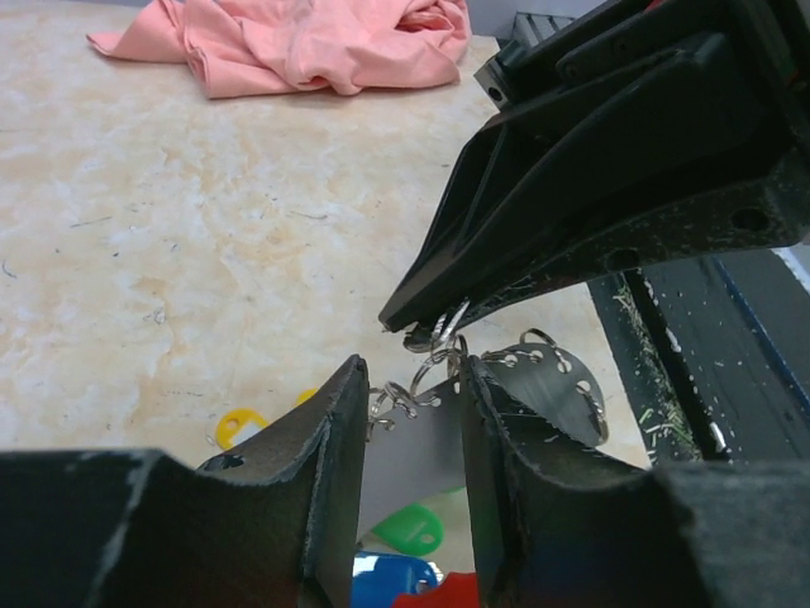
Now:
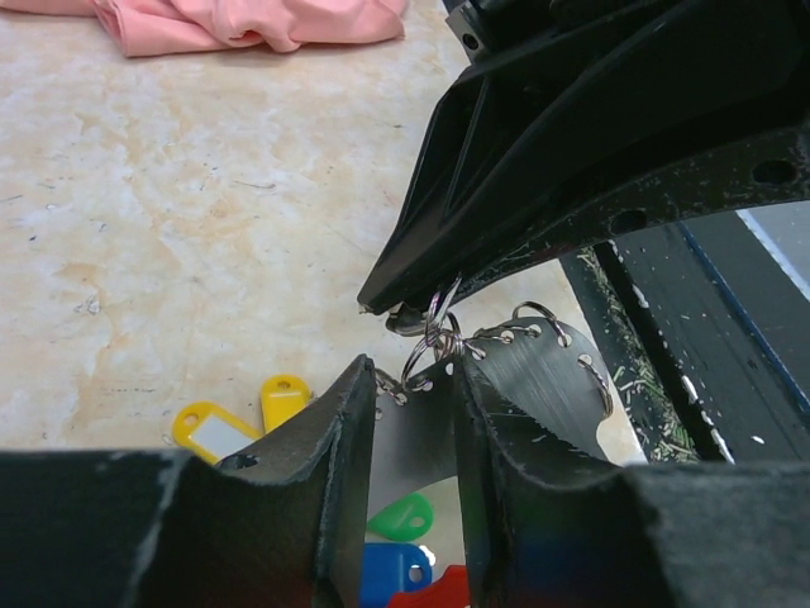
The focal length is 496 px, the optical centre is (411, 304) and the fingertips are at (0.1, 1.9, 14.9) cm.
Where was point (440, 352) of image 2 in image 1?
[450, 371]
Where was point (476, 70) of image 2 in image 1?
[498, 119]
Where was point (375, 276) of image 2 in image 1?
[396, 298]
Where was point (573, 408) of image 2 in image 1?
[571, 430]
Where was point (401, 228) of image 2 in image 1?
[423, 256]
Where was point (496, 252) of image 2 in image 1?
[502, 282]
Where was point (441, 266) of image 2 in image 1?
[450, 291]
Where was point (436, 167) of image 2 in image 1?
[458, 204]
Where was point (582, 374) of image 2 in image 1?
[580, 400]
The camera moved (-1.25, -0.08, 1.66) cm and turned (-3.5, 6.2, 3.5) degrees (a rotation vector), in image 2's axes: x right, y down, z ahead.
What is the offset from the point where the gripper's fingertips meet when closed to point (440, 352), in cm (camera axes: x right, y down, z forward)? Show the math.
Same point in image 1: (450, 371)
Lens distortion: small
Without the rotation = (450, 371) rotated by (3.5, -6.2, -3.5) degrees = (399, 339)
Shift in x = 399 - 440 = -41 px
Pixels from centre = 399 - 411 = -12 px
Depth = (focal length · move right - pixels from centre · move ahead) / shift = (496 · (-1.25) - (-12) · 1.66) / (-41) = (-620 - (-19.92)) / (-41) = -600.08 / (-41) = 14.6 cm
Right of the camera = (x - centre x) · depth / focal length = (440 - 411) · 14.6 / 496 = 0.9 cm
Down from the camera = (y - centre y) · depth / focal length = (352 - 304) · 14.6 / 496 = 1.4 cm
Offset = (right, down, depth) - fingertips = (0.9, 1.4, 14.6) - (0.1, 1.9, 14.9) = (0.8, -0.5, -0.3) cm
Between the fingers? yes
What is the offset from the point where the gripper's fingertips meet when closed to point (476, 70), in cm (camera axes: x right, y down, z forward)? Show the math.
Same point in image 1: (498, 119)
Lens distortion: small
Without the rotation = (498, 119) rotated by (3.5, -6.2, -3.5) degrees = (433, 83)
Shift in x = 433 - 476 = -43 px
Pixels from centre = 433 - 411 = 22 px
Depth = (focal length · move right - pixels from centre · move ahead) / shift = (496 · (-1.25) - 22 · 1.66) / (-43) = (-620 - 36.52) / (-43) = -656.52 / (-43) = 15.3 cm
Right of the camera = (x - centre x) · depth / focal length = (476 - 411) · 15.3 / 496 = 2.0 cm
Down from the camera = (y - centre y) · depth / focal length = (70 - 304) · 15.3 / 496 = -7.2 cm
Offset = (right, down, depth) - fingertips = (2.0, -7.2, 15.3) - (0.1, 1.9, 14.9) = (1.9, -9.1, 0.4) cm
Between the fingers? no
